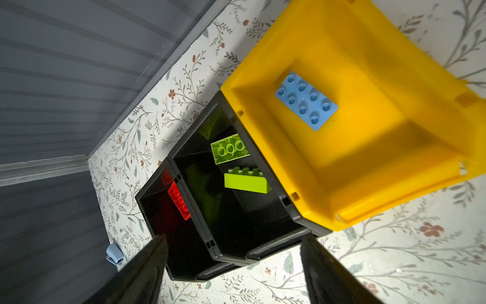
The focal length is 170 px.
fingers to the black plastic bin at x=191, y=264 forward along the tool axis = 11.5 centimeters
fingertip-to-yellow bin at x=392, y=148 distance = 17.9 centimeters
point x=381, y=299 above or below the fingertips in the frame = Below
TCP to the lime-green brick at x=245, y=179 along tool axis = 12.2 centimeters
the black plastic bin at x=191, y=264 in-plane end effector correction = Left 7.7 centimeters, down 20.7 centimeters
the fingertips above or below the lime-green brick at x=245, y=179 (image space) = Below
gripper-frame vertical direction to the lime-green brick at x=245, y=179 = Down
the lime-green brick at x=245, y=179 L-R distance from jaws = Right 1.1 centimeters
